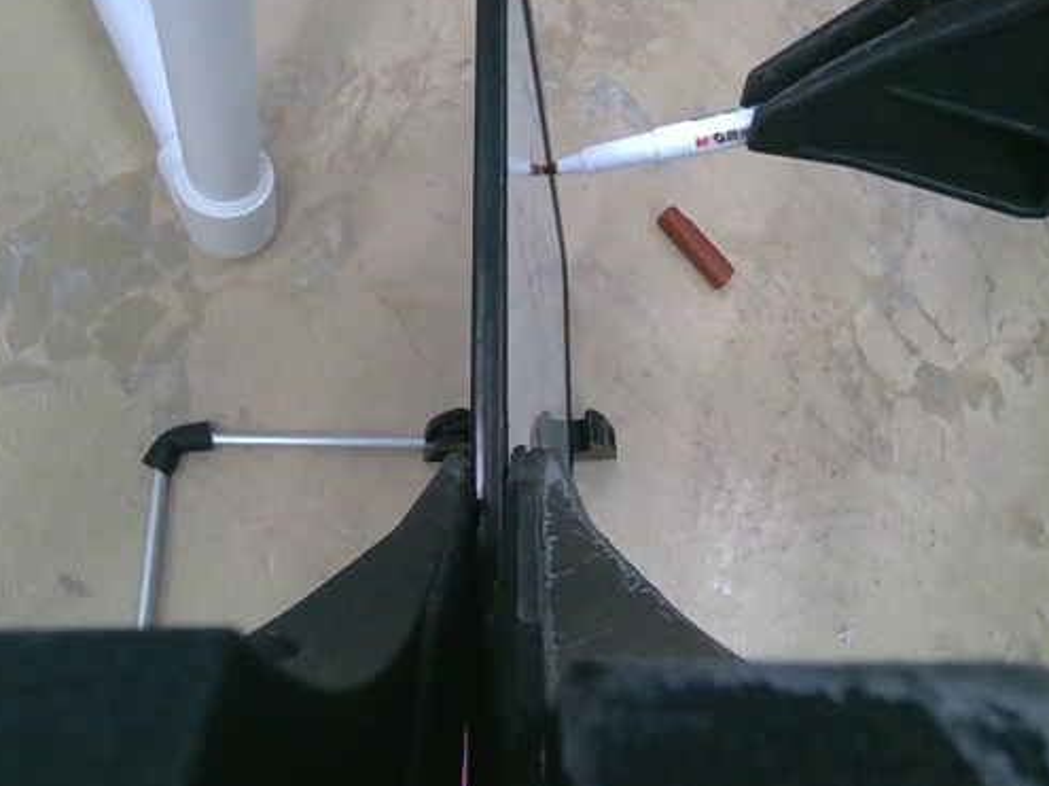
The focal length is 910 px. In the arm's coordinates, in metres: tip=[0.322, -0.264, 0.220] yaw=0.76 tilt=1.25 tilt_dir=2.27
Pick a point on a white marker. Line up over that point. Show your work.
White marker: pixel (710, 134)
Spot straight below the gripper: (422, 597)
Error right in the image ≈ 0.061 m
Error up in the image ≈ 0.106 m
Image right, in the arm's axes = (cos(yaw), sin(yaw)) = (cos(0.76), sin(0.76)) = (0.725, 0.689)
Image up, in the arm's axes = (-sin(yaw), cos(yaw)) = (-0.689, 0.725)
Move = error right × image right + error up × image up = 0.061 × (0.725, 0.689) + 0.106 × (-0.689, 0.725) = (-0.029, 0.119) m
New position = tip + move = (0.322, -0.264) + (-0.029, 0.119) = (0.293, -0.145) m
Distance to move = √((-0.029)² + 0.119²) = 0.122 m
Lined up to begin with (within 0.02 m)? 0.122 ≥ 0.02, so no
